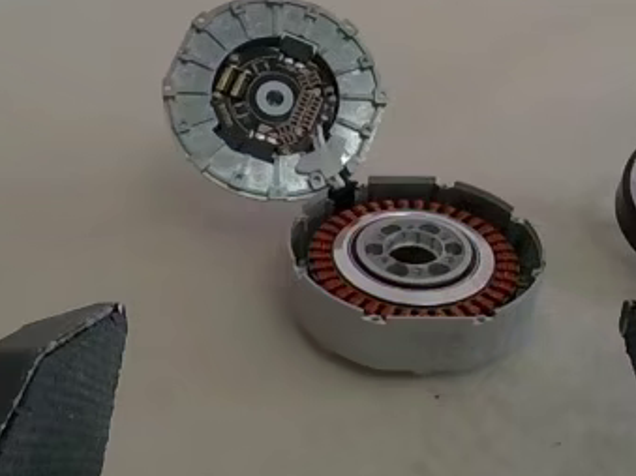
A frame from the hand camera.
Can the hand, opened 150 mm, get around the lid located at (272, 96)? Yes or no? Yes
